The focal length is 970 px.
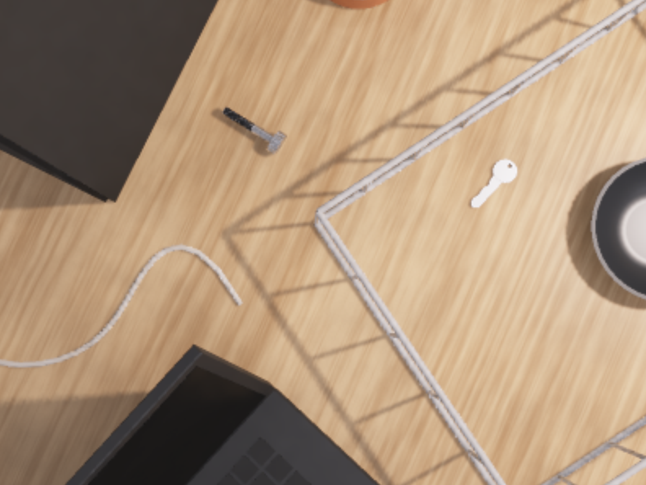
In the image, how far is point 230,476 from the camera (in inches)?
29.99

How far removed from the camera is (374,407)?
2.564ft

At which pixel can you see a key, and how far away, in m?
(496, 180), 0.794 m

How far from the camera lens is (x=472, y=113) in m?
0.710

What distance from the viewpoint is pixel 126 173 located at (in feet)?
2.549

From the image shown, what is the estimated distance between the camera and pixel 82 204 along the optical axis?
30.98 inches

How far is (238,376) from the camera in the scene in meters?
0.667
